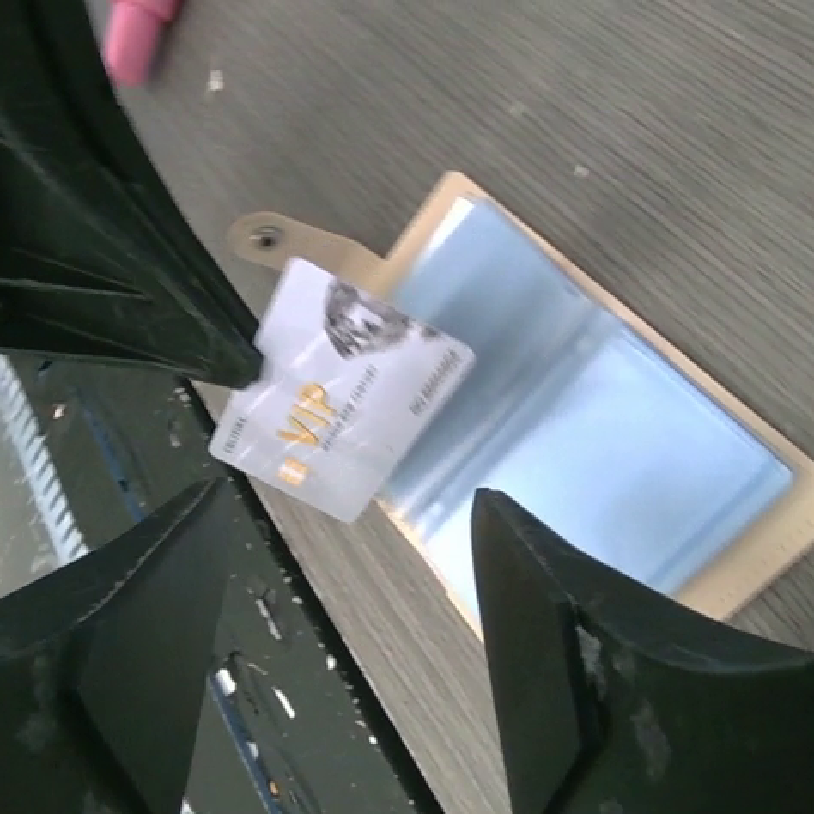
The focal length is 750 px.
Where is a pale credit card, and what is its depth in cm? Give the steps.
Position in the image: (320, 428)
Edge pixels: (265, 362), (415, 440)
Span in pixels = sqrt((415 - 265)^2 + (440 - 362)^2) = 169 px
Real span: about 4.7 cm
Distance = focal length * real span / span in pixels = 750 * 4.7 / 169 = 20.9 cm
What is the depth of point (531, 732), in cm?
9.9
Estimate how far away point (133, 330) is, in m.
0.20
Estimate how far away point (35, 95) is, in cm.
16.3
